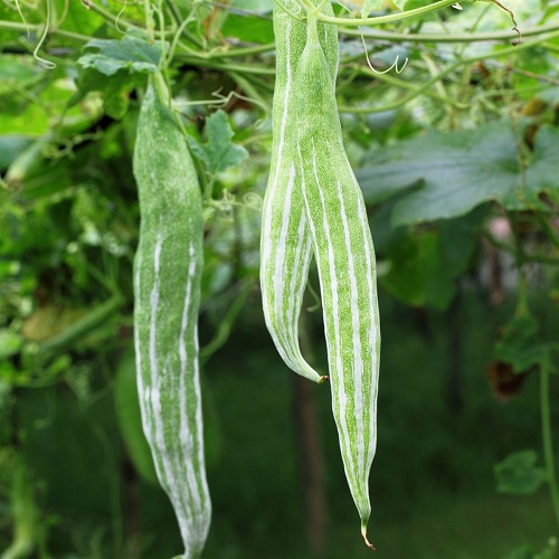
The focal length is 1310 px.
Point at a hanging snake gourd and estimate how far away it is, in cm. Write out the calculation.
Pixel: (338, 264)
Opposite edges: (311, 13), (369, 546)
Apparent size = √((369 - 311)² + (546 - 13)²) = 536 px
Physical size ≈ 35.8 cm
Depth = focal length · physical size / apparent size = 1310 · 35.8 / 536 = 87.5 cm
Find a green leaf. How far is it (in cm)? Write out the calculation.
Pixel: (122, 56)
Opposite edges: (78, 58), (160, 56)
Apparent size = √((160 - 78)² + (58 - 56)²) = 82 px
Physical size ≈ 7.0 cm
Depth = focal length · physical size / apparent size = 1310 · 7.0 / 82 = 111.8 cm
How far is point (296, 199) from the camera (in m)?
0.921
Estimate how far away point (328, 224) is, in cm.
88.4
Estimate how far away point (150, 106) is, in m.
1.099
